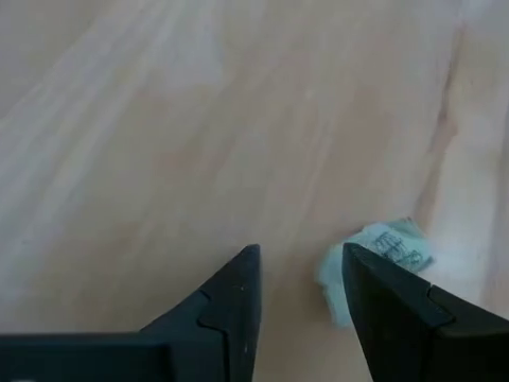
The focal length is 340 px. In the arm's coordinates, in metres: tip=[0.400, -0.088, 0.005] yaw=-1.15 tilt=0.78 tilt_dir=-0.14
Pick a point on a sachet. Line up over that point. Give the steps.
Sachet: pixel (333, 288)
Spot straight below the gripper: (291, 256)
Offset right in the image: about 0.015 m
Offset up in the image: about -0.010 m
Image right, in the arm's axes = (cos(yaw), sin(yaw)) = (cos(-1.15), sin(-1.15)) = (0.408, -0.913)
Image up, in the arm's axes = (-sin(yaw), cos(yaw)) = (0.913, 0.408)
Move = offset right * image right + offset up * image up = 0.015 * (0.408, -0.913) + (-0.010) * (0.913, 0.408) = (-0.003, -0.018) m
Goal = tip + move = (0.400, -0.088) + (-0.003, -0.018) = (0.397, -0.106) m
Distance to move = sqrt((-0.003)^2 + (-0.018)^2) = 0.018 m
Already lined up (within 0.02 m)? 0.018 < 0.02, so yes
